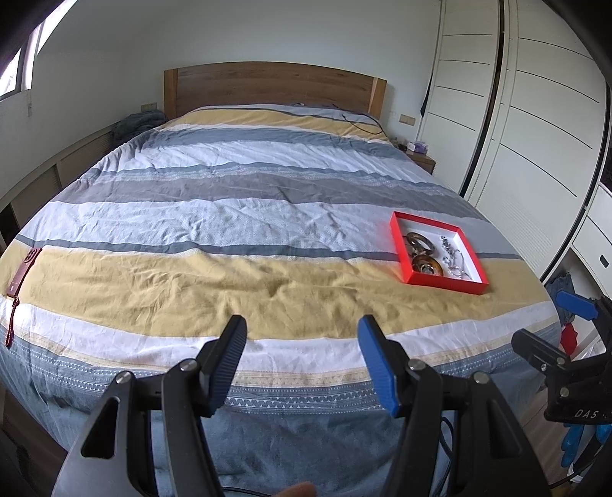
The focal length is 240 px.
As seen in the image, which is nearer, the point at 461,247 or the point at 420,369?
the point at 420,369

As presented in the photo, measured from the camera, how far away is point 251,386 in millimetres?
231

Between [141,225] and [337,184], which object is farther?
[337,184]

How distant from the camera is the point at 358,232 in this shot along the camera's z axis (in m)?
0.499

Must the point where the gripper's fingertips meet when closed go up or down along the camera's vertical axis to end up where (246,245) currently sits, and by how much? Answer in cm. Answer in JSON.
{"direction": "up", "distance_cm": 5.7}

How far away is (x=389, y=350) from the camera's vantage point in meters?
0.082

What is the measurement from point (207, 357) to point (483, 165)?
1.849 metres

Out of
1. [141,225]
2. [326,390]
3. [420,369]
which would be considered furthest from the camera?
[141,225]

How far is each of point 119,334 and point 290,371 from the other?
0.247 m

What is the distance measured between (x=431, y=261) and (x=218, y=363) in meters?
0.481

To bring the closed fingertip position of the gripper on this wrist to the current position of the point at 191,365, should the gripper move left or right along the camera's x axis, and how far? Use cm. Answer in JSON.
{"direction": "left", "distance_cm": 4.0}

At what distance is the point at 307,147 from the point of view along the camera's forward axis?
3.161ft

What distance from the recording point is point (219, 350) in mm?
82

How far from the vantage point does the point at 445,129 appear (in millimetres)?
1511

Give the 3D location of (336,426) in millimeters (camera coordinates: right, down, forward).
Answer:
(37, 186, 208)

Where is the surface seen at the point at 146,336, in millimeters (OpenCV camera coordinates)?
(-214, 108, 257)

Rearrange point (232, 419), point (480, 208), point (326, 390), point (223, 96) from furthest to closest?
point (223, 96), point (480, 208), point (326, 390), point (232, 419)

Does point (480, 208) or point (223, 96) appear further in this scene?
point (223, 96)

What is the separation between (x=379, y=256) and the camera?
448 mm

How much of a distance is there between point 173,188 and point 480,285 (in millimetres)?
793

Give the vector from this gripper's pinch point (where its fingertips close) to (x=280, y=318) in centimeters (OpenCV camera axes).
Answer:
(-3.0, 4.9, 18.3)

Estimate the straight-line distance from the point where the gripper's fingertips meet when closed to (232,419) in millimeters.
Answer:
156

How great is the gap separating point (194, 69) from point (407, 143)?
2.027m

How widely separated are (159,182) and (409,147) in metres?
1.979

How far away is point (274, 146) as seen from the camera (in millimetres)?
921

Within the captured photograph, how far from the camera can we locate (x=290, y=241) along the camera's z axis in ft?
1.458

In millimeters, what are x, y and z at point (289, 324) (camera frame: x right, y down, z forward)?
(-19, 91, 308)
